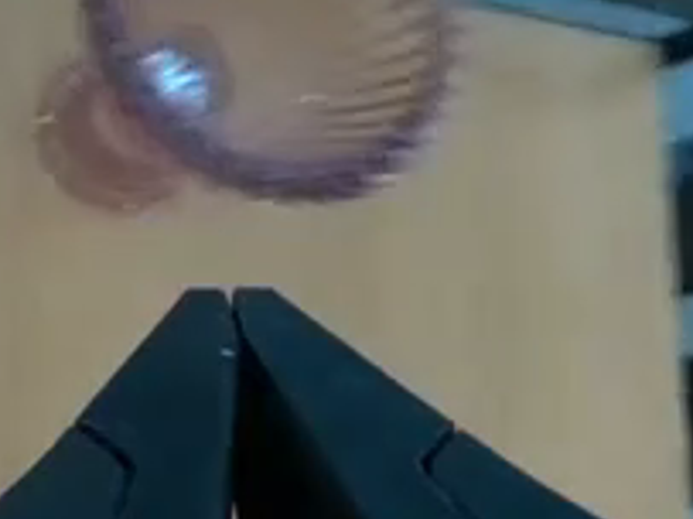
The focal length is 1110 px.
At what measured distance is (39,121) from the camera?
24.1 cm

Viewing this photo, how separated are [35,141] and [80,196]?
0.016 meters

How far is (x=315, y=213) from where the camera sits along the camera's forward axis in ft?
0.900

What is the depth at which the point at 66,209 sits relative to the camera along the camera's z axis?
0.242 m

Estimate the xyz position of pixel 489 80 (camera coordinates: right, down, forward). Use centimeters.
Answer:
(3.7, -4.9, 30.8)

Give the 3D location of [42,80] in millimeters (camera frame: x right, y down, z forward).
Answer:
(-69, -41, 244)

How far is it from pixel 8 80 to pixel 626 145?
17.5cm

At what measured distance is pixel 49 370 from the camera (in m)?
0.235

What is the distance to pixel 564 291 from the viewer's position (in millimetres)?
307

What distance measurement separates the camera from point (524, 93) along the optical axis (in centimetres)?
31.3

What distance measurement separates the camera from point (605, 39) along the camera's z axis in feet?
1.089

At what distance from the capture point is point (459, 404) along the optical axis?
286mm

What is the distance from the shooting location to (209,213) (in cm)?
26.0

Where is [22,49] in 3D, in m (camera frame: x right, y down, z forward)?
(-0.074, -0.048, 0.243)

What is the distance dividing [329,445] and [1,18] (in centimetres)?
19.7
